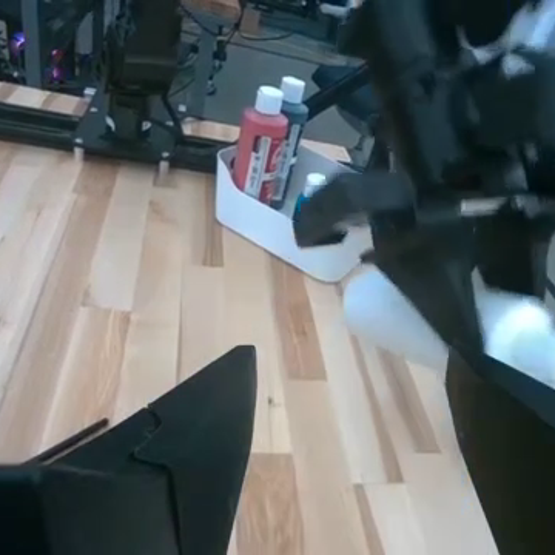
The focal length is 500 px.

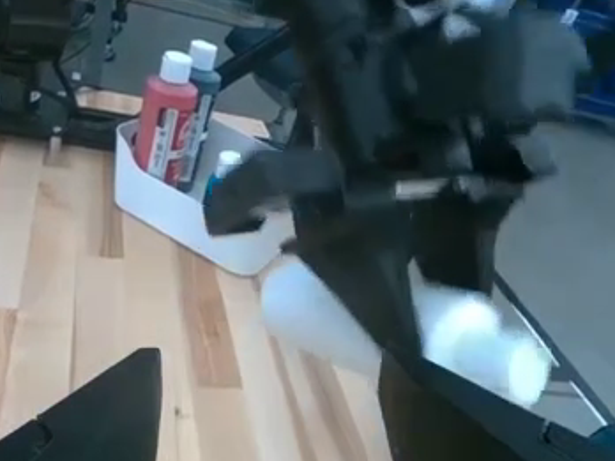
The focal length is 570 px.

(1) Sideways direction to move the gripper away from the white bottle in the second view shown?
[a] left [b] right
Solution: a
